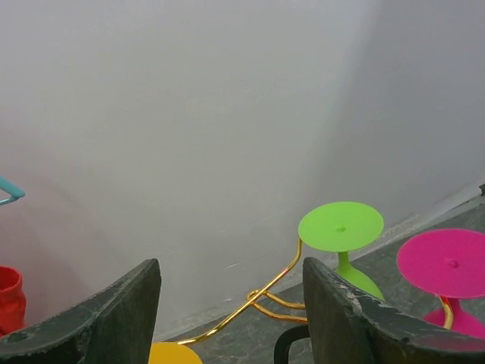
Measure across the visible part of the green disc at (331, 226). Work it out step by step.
Actual size ≈ 7.5 cm
Endpoints: (299, 226), (383, 226)
Size in the image = 383 − 299 = 84 px
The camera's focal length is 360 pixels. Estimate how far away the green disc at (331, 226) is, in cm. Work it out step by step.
Depth = focal length × actual size ÷ size in the image = 360 × 7.5 ÷ 84 = 32.1 cm
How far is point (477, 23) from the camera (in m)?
0.557
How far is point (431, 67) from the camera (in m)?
0.560
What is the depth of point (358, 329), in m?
0.082
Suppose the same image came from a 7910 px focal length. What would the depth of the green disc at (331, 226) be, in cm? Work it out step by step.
Depth = focal length × actual size ÷ size in the image = 7910 × 7.5 ÷ 84 = 706.2 cm
